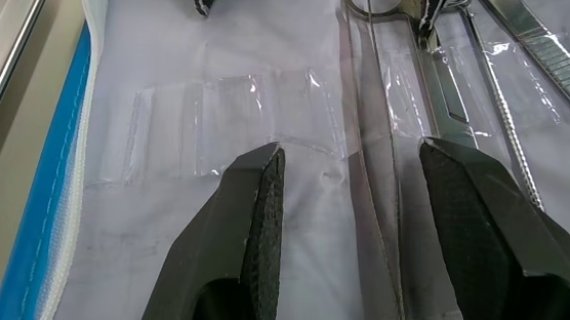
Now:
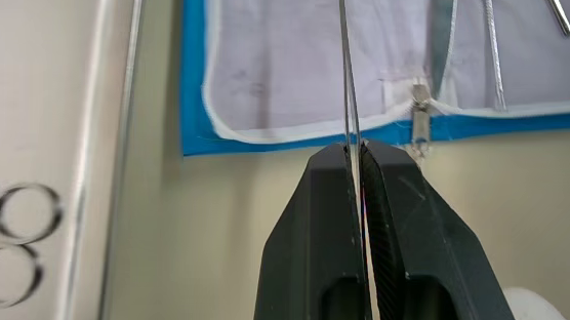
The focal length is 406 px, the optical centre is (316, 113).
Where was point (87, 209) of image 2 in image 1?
out of view
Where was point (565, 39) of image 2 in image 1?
out of view
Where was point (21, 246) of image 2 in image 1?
out of view
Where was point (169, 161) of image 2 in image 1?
out of view
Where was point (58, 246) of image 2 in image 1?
out of view
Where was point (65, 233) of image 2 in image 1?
out of view
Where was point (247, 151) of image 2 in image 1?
out of view
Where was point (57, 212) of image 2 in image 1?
out of view
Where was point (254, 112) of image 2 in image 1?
out of view
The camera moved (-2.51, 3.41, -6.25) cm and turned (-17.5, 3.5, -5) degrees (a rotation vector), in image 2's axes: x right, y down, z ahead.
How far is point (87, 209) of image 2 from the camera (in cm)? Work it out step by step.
Same point in image 1: out of view, so can't triangulate
Estimated depth ~ 14.9 cm
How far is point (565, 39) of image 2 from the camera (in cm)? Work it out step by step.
Same point in image 1: out of view, so can't triangulate
Estimated depth ~ 15.8 cm
